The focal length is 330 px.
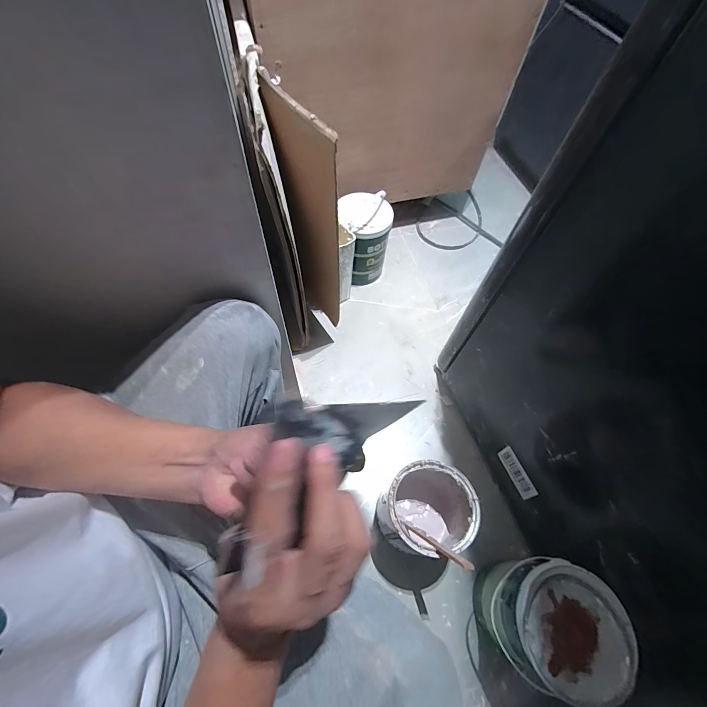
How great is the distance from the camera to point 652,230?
635 mm

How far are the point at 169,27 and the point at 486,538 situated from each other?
0.905m

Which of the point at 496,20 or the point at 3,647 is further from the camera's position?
the point at 496,20

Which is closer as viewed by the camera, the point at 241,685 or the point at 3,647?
the point at 3,647

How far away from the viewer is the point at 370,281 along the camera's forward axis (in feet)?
3.462

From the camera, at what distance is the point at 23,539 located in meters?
0.230

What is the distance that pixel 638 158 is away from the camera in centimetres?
58.4

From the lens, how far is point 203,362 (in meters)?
0.384

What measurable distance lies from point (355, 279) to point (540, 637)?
896 mm

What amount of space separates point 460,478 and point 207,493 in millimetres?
484

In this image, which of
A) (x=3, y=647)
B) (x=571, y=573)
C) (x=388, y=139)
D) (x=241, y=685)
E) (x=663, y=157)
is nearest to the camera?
(x=3, y=647)

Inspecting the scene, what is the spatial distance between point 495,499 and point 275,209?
2.500 ft

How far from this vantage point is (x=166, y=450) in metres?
0.282

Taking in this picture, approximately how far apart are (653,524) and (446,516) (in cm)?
35.5

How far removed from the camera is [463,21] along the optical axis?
2.361ft

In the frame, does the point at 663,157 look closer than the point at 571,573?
No

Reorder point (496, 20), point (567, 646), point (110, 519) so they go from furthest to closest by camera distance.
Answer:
point (496, 20) → point (567, 646) → point (110, 519)

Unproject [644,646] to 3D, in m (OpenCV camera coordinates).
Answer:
(0.426, 0.430, 0.475)

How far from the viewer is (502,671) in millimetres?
628

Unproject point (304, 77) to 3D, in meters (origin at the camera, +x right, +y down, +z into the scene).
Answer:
(-0.107, -0.595, 0.722)

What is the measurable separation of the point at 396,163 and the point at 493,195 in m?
0.515

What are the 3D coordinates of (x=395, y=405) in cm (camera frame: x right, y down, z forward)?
(2.9, 3.6, 22.9)

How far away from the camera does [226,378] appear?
0.392 metres
